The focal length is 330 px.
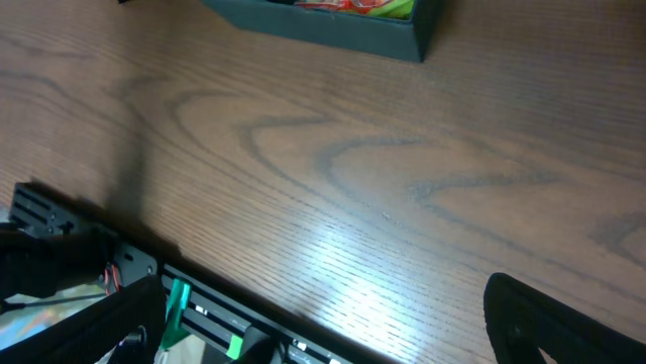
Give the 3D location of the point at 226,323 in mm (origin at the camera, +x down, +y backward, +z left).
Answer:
(153, -349, 100)

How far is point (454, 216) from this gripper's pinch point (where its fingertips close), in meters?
0.222

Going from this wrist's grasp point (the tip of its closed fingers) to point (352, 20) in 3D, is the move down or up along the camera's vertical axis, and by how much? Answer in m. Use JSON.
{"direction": "up", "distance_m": 0.153}

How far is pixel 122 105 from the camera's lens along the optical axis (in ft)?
1.408

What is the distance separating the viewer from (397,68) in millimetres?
301

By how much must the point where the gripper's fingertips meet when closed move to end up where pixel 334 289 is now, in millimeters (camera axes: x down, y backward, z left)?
(73, -228, -15)

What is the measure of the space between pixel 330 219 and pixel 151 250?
0.227 metres

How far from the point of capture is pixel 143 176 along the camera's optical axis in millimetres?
415

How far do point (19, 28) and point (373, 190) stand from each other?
0.613 metres

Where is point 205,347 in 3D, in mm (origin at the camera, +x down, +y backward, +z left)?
(191, -372, 131)

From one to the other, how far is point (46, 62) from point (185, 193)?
0.330 m

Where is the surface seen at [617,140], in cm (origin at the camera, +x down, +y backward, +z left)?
(-3.0, -24.3, -22.3)

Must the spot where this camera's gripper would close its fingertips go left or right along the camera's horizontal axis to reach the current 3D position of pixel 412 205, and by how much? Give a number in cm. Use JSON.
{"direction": "right", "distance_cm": 8.4}

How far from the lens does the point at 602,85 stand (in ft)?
0.808

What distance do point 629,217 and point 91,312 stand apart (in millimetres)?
327

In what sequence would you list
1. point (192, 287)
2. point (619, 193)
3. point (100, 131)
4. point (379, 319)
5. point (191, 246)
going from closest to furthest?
point (619, 193) < point (379, 319) < point (192, 287) < point (191, 246) < point (100, 131)

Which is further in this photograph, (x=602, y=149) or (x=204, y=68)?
(x=204, y=68)

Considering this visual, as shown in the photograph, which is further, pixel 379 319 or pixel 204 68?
pixel 204 68

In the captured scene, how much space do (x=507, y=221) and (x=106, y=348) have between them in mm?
283

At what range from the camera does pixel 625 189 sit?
0.792 feet

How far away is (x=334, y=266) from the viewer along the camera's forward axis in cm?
32.3

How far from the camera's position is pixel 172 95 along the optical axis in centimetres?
39.8

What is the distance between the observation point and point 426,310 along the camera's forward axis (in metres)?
0.292

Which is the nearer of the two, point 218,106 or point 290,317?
point 290,317

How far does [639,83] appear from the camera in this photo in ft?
0.783

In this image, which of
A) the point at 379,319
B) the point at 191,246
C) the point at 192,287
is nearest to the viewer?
the point at 379,319

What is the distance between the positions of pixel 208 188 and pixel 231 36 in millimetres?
174
